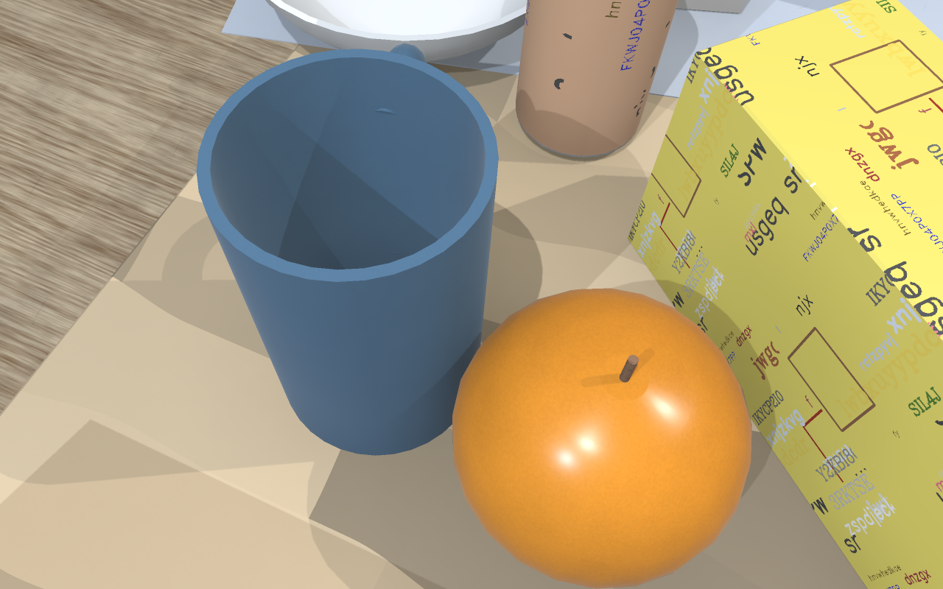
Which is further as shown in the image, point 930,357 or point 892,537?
point 892,537

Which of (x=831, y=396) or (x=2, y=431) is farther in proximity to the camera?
(x=2, y=431)

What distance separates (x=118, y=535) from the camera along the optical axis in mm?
241

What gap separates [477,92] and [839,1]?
188 mm

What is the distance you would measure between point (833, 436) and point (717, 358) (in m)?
0.054

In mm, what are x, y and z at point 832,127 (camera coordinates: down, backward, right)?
(-45, -208, 96)

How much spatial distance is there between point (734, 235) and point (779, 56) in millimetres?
53

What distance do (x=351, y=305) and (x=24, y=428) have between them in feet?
0.510

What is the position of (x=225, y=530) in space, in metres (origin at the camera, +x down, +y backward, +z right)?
(0.074, -0.243, -0.077)

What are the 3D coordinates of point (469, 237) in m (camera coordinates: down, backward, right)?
(-0.013, -0.173, 0.000)

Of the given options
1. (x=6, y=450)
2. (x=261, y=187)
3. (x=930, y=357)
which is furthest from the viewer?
(x=6, y=450)

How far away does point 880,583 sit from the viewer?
233 mm

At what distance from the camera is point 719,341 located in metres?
0.268

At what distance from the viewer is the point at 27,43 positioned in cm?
149.0

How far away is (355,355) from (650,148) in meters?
0.187

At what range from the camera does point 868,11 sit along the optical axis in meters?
0.232

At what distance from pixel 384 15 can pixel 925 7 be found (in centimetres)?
26.1

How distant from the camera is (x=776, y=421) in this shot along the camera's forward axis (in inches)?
9.98

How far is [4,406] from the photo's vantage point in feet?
3.687

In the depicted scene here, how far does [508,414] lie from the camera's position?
194 millimetres

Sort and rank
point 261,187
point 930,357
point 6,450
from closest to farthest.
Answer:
point 930,357 < point 261,187 < point 6,450

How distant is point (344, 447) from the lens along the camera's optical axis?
10.03 inches

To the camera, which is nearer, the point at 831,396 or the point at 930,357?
the point at 930,357
